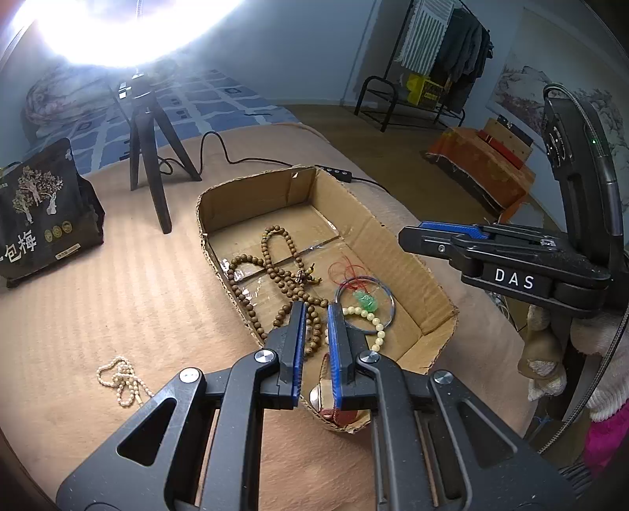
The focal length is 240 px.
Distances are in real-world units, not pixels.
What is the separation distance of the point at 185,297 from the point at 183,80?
1.130 metres

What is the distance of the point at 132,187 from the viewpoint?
0.995ft

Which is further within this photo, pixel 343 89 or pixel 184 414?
pixel 343 89

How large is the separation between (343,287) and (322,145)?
0.369 meters

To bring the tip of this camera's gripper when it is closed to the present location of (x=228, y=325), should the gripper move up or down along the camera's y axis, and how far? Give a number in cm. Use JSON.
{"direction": "down", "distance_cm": 4.0}

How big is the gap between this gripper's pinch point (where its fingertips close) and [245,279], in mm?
136

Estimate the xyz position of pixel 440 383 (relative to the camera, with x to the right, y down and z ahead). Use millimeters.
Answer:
(40, 43, 61)

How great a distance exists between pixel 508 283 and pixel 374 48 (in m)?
2.271

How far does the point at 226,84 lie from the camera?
2.670 ft

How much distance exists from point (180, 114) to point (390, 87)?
189.9 centimetres

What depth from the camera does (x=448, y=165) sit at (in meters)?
1.366

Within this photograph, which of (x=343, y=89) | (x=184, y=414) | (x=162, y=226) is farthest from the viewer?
(x=343, y=89)

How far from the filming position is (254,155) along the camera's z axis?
42.3 cm

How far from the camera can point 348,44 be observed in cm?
138.6

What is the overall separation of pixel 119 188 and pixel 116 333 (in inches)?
10.23

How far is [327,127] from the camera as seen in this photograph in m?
1.432

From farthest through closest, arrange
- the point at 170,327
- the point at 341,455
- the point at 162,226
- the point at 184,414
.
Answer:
1. the point at 162,226
2. the point at 170,327
3. the point at 341,455
4. the point at 184,414

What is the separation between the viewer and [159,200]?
0.257m

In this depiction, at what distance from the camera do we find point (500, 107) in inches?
74.65

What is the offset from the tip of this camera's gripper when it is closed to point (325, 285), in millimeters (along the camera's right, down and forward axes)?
(12, 6, 135)

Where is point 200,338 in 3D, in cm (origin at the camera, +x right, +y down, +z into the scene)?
(-10.9, 8.5, 20.0)

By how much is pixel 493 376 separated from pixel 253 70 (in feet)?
5.978

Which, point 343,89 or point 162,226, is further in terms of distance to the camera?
point 343,89

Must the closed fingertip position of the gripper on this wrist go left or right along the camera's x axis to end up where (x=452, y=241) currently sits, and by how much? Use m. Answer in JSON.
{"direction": "right", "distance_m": 0.077}

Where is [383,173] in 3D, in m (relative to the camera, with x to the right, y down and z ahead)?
(0.351, -0.382, 1.169)

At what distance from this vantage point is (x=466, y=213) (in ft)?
3.722

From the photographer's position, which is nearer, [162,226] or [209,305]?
[209,305]
